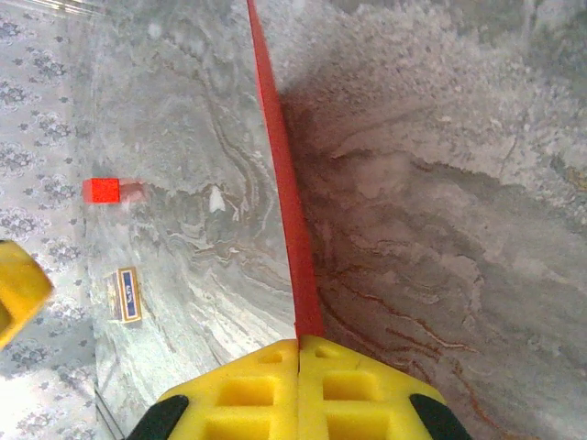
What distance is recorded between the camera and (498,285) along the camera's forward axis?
0.104m

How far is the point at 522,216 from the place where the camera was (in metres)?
0.098

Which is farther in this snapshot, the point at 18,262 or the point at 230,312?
the point at 230,312

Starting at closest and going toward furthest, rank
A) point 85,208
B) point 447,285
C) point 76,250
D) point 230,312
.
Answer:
1. point 447,285
2. point 230,312
3. point 85,208
4. point 76,250

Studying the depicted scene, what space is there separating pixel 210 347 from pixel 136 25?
30.9 cm

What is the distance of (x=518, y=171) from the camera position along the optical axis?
9.8 centimetres

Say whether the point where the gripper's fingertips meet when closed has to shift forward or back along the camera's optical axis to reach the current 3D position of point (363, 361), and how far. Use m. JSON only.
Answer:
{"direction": "back", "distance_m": 0.017}

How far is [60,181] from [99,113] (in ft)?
0.808

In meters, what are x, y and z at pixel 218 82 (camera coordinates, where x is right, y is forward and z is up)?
(-0.048, 0.225, 0.087)

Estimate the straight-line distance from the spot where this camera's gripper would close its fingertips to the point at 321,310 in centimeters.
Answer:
7.2

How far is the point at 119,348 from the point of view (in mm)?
493

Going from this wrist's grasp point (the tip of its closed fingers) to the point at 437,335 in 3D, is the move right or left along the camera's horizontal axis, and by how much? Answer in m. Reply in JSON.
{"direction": "right", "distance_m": 0.047}

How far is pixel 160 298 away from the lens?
0.343 meters

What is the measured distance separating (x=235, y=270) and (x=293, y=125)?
0.330 feet

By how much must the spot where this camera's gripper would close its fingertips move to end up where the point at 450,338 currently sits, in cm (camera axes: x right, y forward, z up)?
(5.0, 2.4, -0.4)

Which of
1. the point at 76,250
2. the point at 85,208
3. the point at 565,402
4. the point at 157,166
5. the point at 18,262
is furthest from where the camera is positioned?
the point at 76,250

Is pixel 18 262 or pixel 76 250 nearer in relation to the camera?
pixel 18 262

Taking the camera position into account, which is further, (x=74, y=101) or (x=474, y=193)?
(x=74, y=101)

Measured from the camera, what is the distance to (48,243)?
2.109 feet

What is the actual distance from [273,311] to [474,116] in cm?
13.6

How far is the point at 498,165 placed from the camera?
10.2 cm

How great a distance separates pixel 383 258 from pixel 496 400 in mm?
56

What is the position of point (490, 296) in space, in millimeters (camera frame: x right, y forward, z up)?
(58, 106, -23)

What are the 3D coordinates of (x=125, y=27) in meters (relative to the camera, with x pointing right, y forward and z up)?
(-0.179, 0.374, 0.204)

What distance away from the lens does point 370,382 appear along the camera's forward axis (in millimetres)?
70

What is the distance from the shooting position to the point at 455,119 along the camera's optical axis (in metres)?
0.111

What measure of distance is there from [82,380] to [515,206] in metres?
0.794
